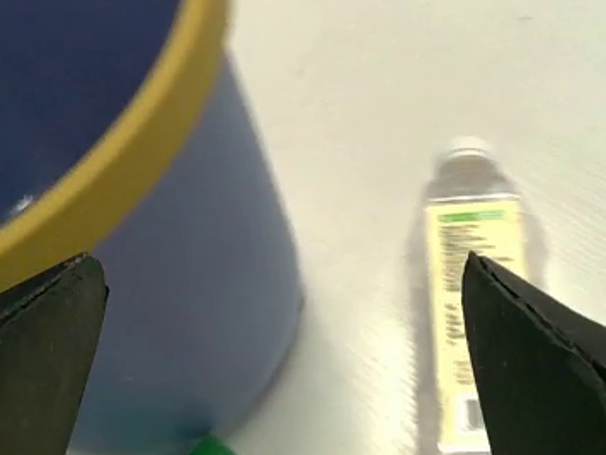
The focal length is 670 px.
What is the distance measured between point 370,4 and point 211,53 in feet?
1.359

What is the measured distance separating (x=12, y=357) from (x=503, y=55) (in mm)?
503

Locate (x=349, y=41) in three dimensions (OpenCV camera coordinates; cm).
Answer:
(4.1, -16.4, 58.1)

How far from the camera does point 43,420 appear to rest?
11.9cm

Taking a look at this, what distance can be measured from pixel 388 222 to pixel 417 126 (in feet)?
0.288

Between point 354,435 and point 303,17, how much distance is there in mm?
379

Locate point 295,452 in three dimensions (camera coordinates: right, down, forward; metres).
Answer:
(-0.005, 0.137, 0.412)

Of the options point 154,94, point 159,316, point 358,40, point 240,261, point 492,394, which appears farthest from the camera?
point 358,40

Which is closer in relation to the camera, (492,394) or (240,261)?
(492,394)

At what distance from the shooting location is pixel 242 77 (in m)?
0.588

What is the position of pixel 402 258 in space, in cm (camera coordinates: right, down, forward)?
(6.9, 2.1, 46.3)

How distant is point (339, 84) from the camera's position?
1.832 ft

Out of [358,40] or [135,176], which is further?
[358,40]

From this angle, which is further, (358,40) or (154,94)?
(358,40)

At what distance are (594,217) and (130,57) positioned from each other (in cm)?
31.7

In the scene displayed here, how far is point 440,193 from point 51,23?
24.5cm

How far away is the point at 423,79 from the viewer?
1.775ft

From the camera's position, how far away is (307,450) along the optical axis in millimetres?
411

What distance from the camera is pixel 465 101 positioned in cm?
51.9

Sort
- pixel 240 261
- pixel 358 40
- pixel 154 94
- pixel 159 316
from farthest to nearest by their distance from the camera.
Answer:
pixel 358 40, pixel 240 261, pixel 159 316, pixel 154 94

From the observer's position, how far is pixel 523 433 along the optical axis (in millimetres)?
111

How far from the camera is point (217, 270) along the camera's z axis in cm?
30.4

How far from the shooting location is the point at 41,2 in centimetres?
35.8
